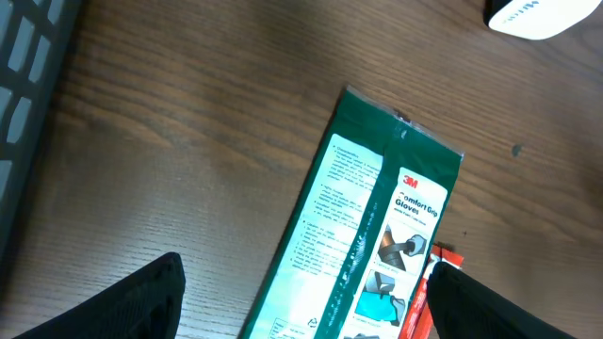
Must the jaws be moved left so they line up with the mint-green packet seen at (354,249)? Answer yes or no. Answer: no
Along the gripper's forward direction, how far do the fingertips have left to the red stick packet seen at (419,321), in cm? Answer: 12.0 centimetres
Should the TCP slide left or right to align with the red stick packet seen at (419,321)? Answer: right
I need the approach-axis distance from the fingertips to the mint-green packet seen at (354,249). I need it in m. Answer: 0.132 metres
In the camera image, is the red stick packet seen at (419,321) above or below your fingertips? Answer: below
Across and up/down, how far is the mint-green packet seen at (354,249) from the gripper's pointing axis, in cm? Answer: 4.3 centimetres right / 10.2 centimetres down
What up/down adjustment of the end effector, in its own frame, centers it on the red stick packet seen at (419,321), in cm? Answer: 17.7 centimetres down
